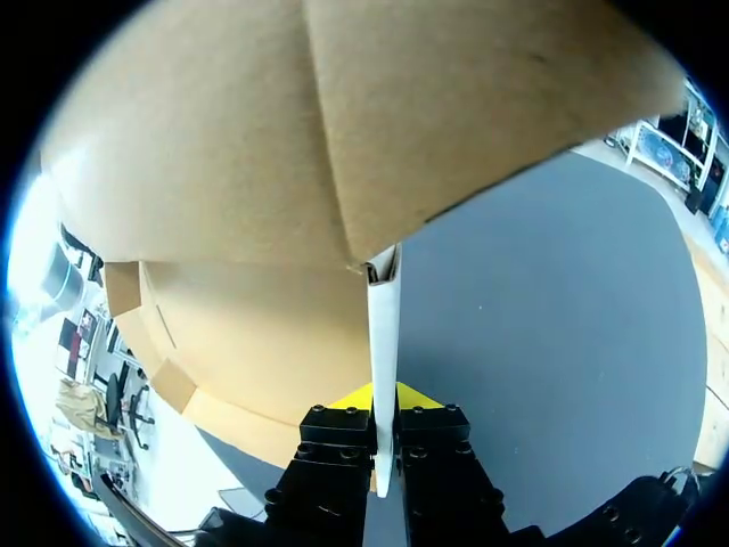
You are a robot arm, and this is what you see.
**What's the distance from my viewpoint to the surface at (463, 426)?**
2.6 in

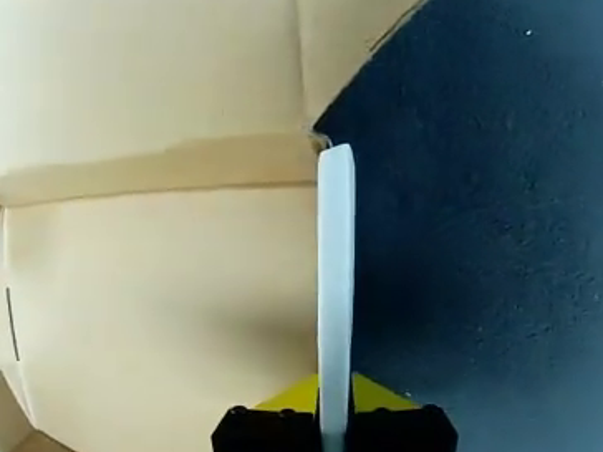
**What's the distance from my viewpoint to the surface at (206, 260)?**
4.4 in

